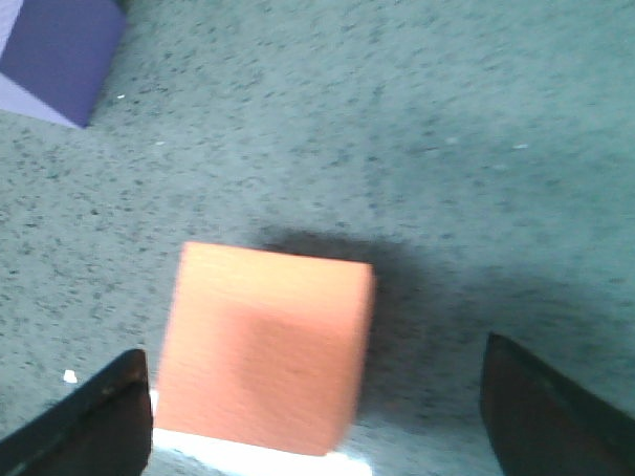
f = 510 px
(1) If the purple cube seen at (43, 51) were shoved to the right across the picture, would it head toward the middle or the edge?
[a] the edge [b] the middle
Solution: b
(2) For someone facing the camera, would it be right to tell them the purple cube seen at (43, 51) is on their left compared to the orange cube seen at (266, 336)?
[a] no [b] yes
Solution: a
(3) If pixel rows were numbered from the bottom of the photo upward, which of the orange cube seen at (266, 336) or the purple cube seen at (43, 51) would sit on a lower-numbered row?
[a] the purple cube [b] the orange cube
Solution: b
